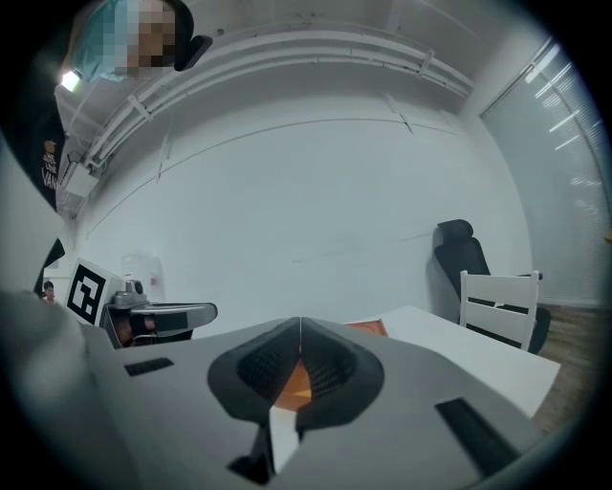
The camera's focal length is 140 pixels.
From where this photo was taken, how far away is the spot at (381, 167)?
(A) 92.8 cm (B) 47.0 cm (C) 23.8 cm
(A) 92.8 cm
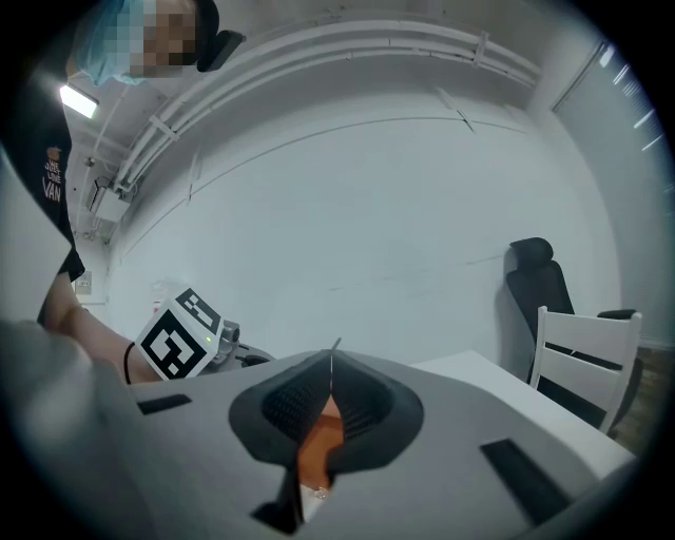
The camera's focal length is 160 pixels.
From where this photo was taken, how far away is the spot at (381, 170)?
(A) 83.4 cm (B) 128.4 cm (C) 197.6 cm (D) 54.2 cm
(A) 83.4 cm
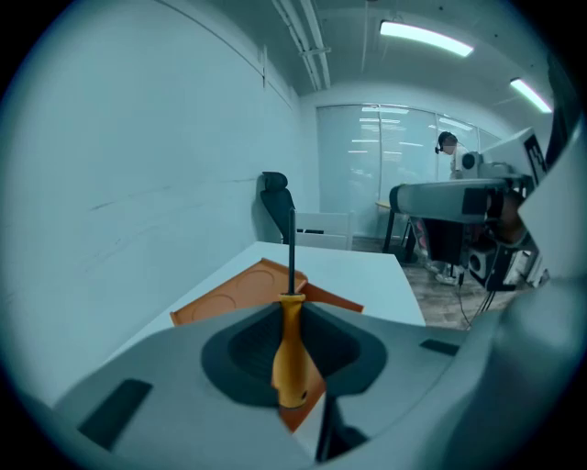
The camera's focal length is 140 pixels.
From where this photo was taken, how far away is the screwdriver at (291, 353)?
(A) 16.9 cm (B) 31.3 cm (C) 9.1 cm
(C) 9.1 cm
